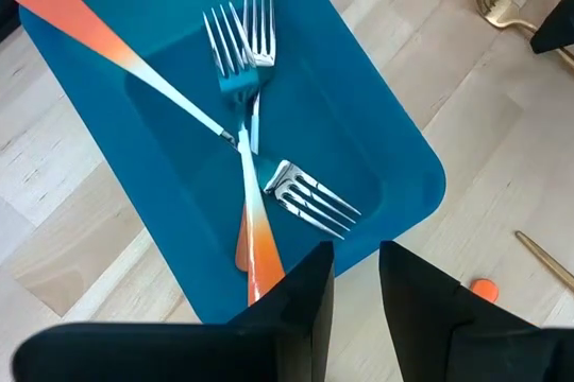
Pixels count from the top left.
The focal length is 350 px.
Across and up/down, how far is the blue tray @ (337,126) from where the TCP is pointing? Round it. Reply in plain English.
That's 0 centimetres left and 2 centimetres up.
